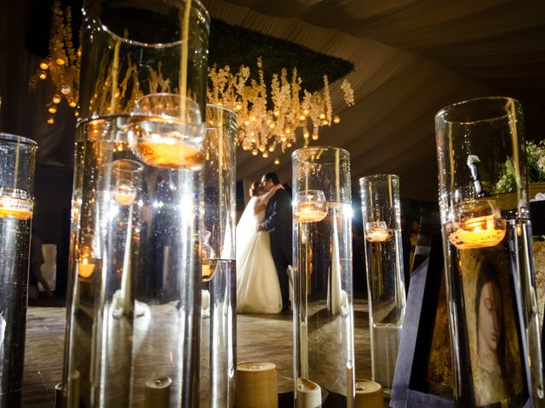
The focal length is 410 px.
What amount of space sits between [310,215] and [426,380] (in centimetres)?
47

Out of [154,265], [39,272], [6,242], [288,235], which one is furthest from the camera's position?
[39,272]

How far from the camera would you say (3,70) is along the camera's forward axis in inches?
155

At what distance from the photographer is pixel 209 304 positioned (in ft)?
2.13

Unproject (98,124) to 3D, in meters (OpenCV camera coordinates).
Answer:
(-0.17, -0.08, 0.41)

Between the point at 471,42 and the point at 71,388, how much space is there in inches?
194

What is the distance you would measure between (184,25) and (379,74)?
16.4ft

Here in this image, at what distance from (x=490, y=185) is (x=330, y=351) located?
396mm

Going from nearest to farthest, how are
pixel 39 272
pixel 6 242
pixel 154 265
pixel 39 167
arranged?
1. pixel 154 265
2. pixel 6 242
3. pixel 39 272
4. pixel 39 167

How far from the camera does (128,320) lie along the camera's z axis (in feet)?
1.25

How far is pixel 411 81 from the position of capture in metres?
5.37

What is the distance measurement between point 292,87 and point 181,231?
479cm

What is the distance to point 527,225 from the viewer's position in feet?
2.03

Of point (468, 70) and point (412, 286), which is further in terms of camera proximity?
point (468, 70)

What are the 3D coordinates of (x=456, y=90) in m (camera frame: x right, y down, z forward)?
(2.64, -1.64, 5.88)

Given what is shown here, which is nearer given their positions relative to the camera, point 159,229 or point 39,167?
point 159,229

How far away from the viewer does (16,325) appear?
0.85 m

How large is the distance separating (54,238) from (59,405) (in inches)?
335

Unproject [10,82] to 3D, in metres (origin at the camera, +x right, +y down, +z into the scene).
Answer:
(-2.68, -1.24, 4.17)

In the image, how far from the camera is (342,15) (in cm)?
354

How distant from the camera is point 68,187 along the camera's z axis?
26.8 ft

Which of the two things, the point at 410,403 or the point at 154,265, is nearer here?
the point at 154,265

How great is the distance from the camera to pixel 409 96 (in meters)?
5.77
